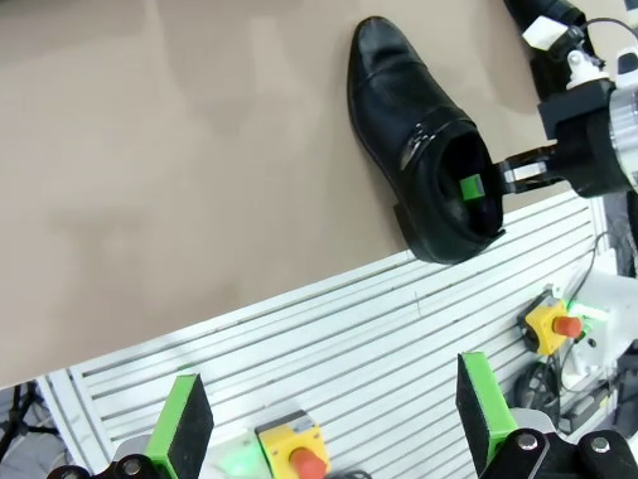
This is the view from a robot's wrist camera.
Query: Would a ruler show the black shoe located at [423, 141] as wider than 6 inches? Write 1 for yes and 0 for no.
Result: 0
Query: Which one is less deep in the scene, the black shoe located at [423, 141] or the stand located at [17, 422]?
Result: Going with the black shoe.
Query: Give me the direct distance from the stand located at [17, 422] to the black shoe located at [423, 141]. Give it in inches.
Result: 37.5 inches or so.
